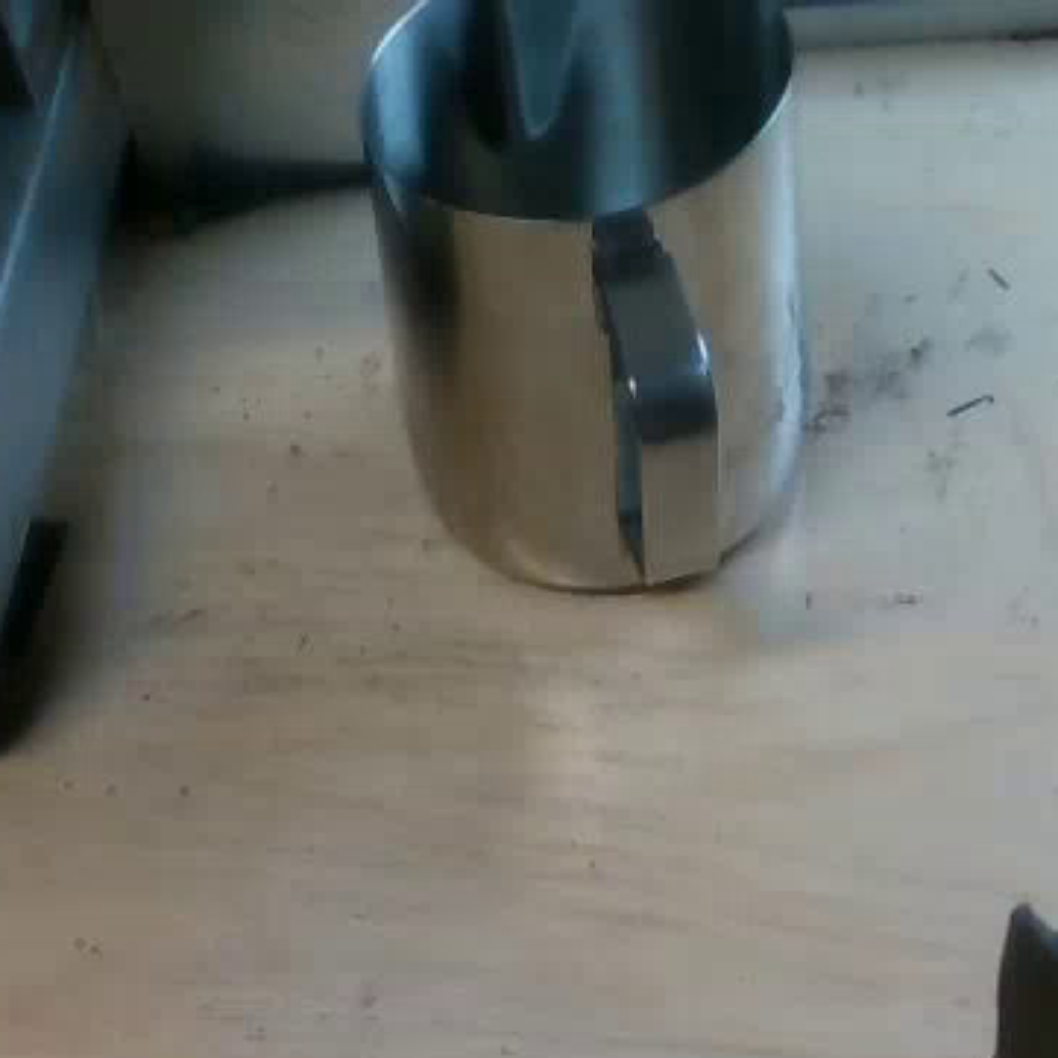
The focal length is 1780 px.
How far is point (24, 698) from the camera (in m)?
0.357
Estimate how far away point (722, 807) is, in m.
0.315
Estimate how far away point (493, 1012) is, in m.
0.299
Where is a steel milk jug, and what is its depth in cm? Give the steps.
Pixel: (590, 326)
Opposite edges: (390, 301), (797, 284)
Size in the image = √((797 - 390)² + (301 - 284)²) = 407 px
Real size ≈ 7.1 cm
Depth = focal length × real size / size in the image = 1780 × 7.1 / 407 = 31.1 cm
